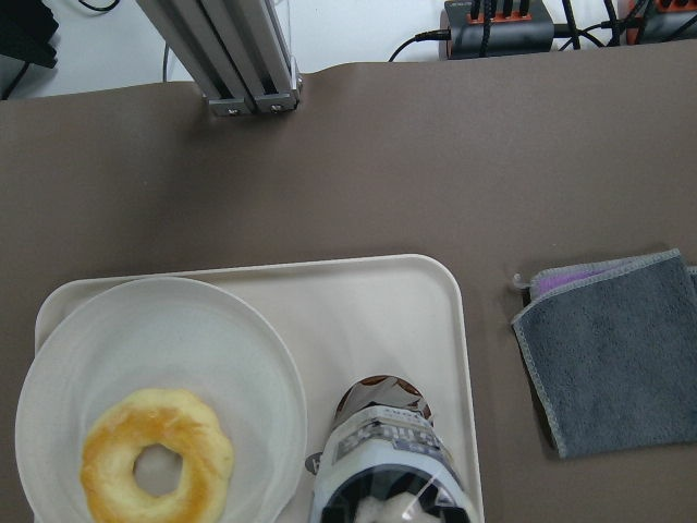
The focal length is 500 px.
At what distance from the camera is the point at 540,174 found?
37.2 cm

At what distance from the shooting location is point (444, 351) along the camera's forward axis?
0.357 metres

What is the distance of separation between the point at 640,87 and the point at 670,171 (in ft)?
0.221

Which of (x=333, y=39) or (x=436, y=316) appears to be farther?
(x=333, y=39)

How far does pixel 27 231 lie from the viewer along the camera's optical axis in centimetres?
38.8

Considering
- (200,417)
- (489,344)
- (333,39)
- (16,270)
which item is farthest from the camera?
(333,39)

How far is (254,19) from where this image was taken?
0.279 meters

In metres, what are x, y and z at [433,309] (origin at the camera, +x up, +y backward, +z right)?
(-0.036, -0.362, 0.060)

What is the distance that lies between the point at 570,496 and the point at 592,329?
0.114 meters

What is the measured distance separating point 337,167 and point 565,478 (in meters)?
0.272

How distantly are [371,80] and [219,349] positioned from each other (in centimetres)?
23.3

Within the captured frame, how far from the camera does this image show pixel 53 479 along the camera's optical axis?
0.347 m

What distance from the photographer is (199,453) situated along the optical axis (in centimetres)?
32.6

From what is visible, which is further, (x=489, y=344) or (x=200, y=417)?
(x=489, y=344)

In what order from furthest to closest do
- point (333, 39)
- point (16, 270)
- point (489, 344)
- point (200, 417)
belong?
point (333, 39), point (16, 270), point (489, 344), point (200, 417)

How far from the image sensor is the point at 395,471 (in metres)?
0.186

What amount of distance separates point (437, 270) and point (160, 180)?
0.221 m

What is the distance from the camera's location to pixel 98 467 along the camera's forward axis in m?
0.329

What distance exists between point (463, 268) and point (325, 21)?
302mm

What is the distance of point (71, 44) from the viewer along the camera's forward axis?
52.2 cm

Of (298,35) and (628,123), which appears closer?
(628,123)

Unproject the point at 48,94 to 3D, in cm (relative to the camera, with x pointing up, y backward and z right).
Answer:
(17.0, -51.6, -31.0)

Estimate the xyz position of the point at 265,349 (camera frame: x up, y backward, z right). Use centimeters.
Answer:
(-6.3, -35.7, -6.0)
